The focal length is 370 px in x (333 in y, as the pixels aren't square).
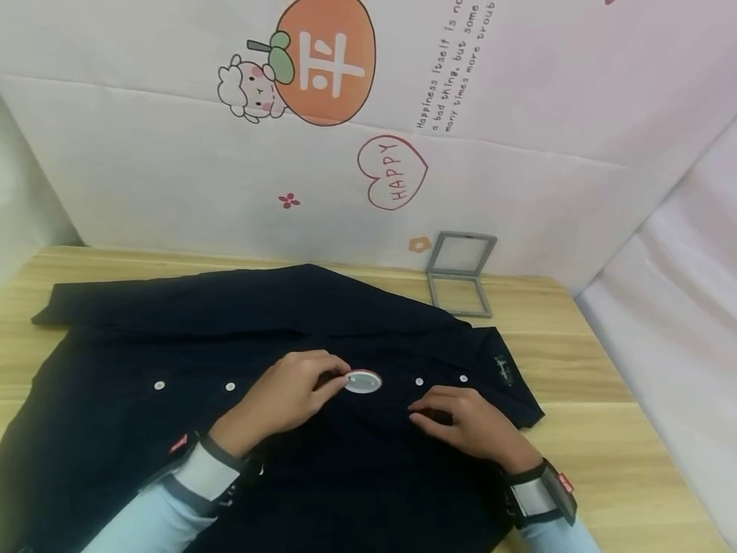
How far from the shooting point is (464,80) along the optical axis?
473mm

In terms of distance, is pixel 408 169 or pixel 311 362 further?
pixel 408 169

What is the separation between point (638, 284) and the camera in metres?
0.660

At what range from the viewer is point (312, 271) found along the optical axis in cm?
70.5

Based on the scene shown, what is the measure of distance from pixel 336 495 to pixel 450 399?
0.175 meters

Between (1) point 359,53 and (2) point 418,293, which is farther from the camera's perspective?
(2) point 418,293

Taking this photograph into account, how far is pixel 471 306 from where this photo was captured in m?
0.695

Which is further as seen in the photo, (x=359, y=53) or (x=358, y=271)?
(x=358, y=271)

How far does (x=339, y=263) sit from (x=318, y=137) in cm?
26.9

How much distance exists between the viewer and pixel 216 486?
308 mm

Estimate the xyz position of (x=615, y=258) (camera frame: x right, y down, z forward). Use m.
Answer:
(0.477, -0.038, 0.711)

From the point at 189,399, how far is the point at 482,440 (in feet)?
1.210

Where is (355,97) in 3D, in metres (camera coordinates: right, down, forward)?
(-0.018, -0.263, 0.481)

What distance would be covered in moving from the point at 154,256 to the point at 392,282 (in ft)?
1.451

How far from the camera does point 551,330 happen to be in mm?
685

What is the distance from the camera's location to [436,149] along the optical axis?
0.548 meters

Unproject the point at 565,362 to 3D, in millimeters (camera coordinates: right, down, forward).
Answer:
(350, 170, 652)

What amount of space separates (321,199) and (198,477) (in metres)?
0.449

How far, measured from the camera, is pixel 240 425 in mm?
330

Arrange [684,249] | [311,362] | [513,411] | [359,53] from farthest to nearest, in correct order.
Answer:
[684,249] → [513,411] → [359,53] → [311,362]

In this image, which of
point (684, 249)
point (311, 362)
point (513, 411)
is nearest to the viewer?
point (311, 362)

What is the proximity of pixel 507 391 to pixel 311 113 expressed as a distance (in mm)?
533

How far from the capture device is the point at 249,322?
57.8 cm
